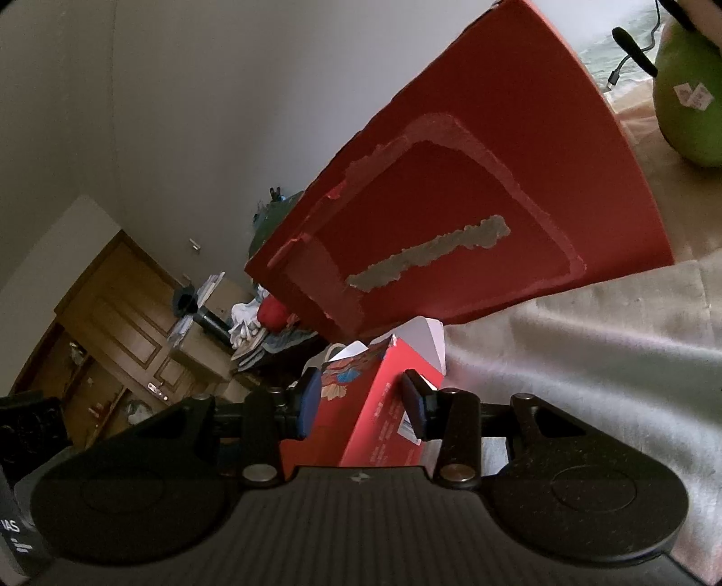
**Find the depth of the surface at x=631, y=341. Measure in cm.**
9.7 centimetres

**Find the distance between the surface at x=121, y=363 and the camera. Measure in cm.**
208.1 centimetres

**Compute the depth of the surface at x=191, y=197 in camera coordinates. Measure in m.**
1.351 metres

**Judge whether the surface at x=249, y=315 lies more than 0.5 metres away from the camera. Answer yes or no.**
yes

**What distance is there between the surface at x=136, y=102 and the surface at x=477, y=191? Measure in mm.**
1487 millimetres

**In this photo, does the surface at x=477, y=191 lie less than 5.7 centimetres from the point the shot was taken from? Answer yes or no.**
no

